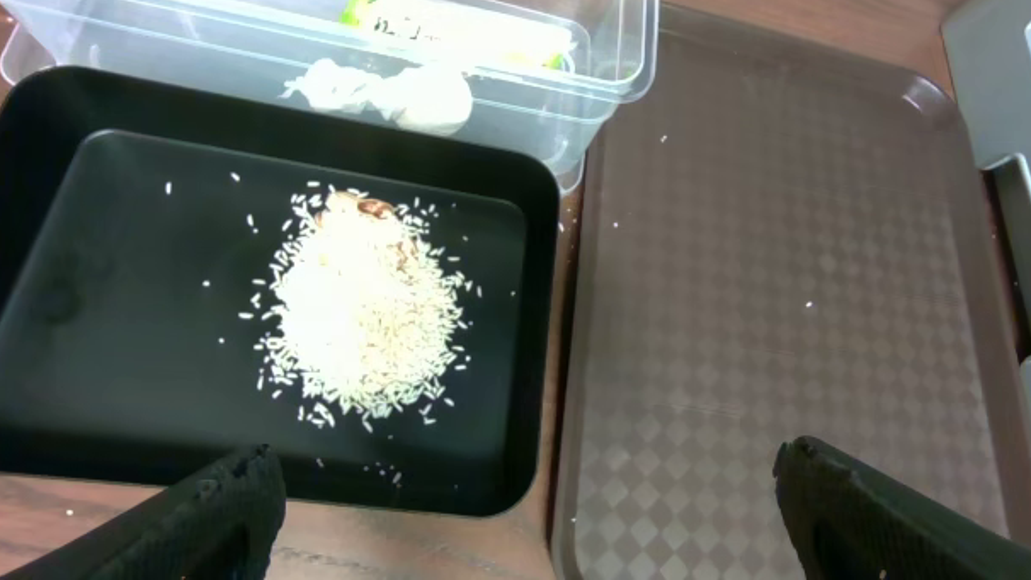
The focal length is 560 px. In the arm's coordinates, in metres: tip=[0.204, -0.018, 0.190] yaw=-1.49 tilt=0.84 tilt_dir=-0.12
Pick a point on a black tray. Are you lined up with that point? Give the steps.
Black tray: at (119, 398)
Where the gripper would land if lowered vertically: (436, 479)
Offset right in the image ≈ -0.152 m
Offset up in the image ≈ 0.034 m
Image right, in the arm's axes = (cos(yaw), sin(yaw)) = (cos(-1.49), sin(-1.49)) = (0.081, -0.997)
Image up, in the arm's axes = (-sin(yaw), cos(yaw)) = (0.997, 0.081)
Move = offset right × image right + offset up × image up = -0.152 × (0.081, -0.997) + 0.034 × (0.997, 0.081) = (0.022, 0.154) m
Goal = tip + move = (0.204, -0.018) + (0.022, 0.154) = (0.226, 0.136) m
Length of the move = √(0.022² + 0.154²) = 0.156 m
Lined up (within 0.02 m)? 0.156 ≥ 0.02, so no
